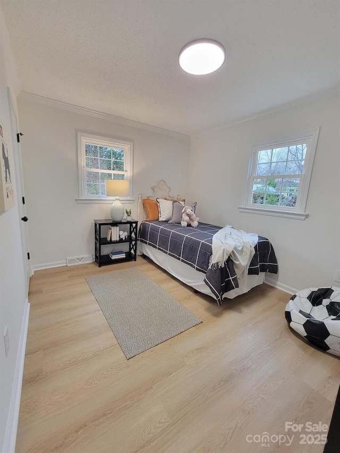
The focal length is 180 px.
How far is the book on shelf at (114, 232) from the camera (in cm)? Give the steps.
Edges: (114, 226), (114, 241)
Real size ~ 25.8 cm
Size in the image = 241 - 226 = 15 px
Distance = focal length * real size / size in the image = 180 * 25.8 / 15 = 309.6 cm
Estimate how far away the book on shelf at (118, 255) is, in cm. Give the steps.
Edges: (109, 256), (125, 254)
Real size ~ 28.6 cm
Size in the image = sqrt((125 - 109)**2 + (256 - 254)**2) = 16 px
Distance = focal length * real size / size in the image = 180 * 28.6 / 16 = 321.8 cm
